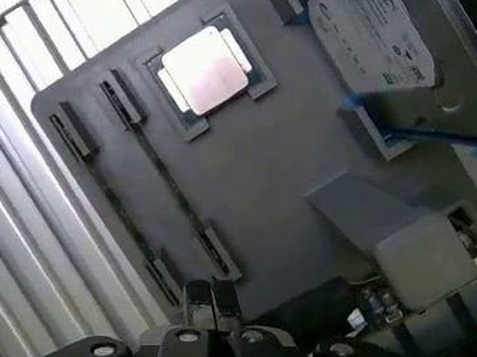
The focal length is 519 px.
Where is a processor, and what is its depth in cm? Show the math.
Position in the image: (206, 71)
Edge pixels: (170, 94), (235, 51)
Apparent size = sqrt((235 - 170)**2 + (94 - 51)**2) = 78 px
Actual size ~ 4.5 cm
Distance from the camera = focal length * actual size / apparent size = 519 * 4.5 / 78 = 29.9 cm
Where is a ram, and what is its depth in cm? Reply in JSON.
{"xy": [174, 185], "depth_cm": 32.1}
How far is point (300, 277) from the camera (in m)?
0.323
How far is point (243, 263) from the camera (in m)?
0.325
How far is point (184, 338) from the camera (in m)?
0.111
